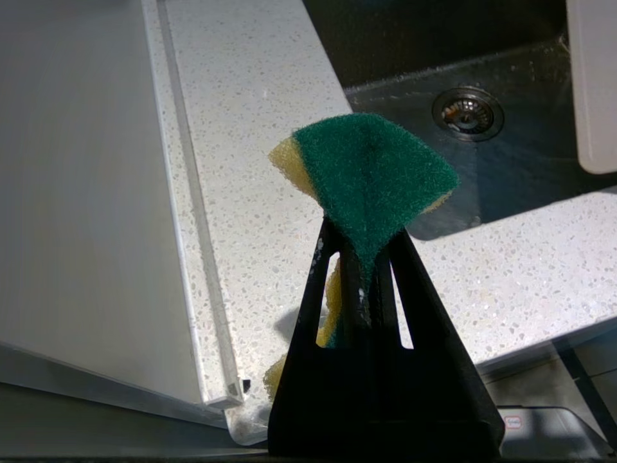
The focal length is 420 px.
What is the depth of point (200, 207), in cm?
35.3
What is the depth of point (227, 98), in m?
0.415
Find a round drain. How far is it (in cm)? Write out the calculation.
Position in the image: (467, 113)
Endpoints: (440, 94), (498, 132)
Apparent size = √((498 − 440)² + (132 − 94)²) = 69 px
Actual size ≈ 11.8 cm
Distance from the camera = focal length × actual size / apparent size = 420 × 11.8 / 69 = 71.8 cm
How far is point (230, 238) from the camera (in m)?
0.340
